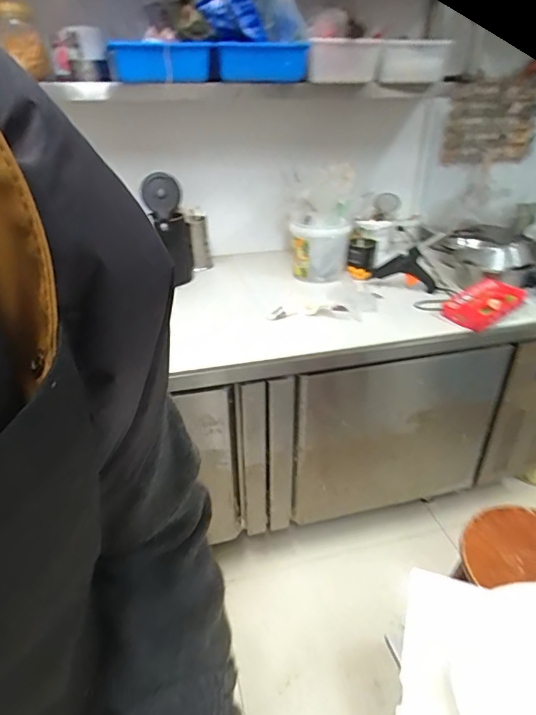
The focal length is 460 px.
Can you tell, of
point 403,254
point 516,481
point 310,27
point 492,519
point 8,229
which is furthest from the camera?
point 516,481

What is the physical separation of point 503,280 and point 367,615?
1.085 meters

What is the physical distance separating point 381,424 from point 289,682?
762mm

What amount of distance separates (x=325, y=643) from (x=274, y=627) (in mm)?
155

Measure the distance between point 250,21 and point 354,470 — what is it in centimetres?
124.3

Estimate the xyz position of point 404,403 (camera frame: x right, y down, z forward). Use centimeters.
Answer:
(39.7, 13.4, 133.7)

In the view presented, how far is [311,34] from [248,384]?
877mm

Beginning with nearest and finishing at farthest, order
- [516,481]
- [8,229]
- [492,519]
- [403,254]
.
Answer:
[8,229] → [492,519] → [403,254] → [516,481]

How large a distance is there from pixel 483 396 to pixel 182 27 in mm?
1375

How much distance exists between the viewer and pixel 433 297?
142.7 centimetres

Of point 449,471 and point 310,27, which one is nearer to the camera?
point 310,27

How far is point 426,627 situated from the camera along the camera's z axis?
23.29 inches

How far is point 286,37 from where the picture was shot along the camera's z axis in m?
1.162

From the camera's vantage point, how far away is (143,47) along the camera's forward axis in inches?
46.49

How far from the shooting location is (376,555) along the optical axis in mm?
1500

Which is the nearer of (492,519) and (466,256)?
(492,519)

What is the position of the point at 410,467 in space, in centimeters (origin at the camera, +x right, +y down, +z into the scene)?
(48.3, 37.3, 155.9)

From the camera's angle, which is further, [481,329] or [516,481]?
[516,481]

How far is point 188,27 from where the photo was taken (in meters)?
1.236

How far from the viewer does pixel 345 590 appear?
143.3 centimetres

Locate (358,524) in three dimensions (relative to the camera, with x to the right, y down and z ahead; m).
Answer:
(0.306, 0.561, 1.549)

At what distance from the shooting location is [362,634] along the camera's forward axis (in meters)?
1.337

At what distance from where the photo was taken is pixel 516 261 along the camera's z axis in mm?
1373
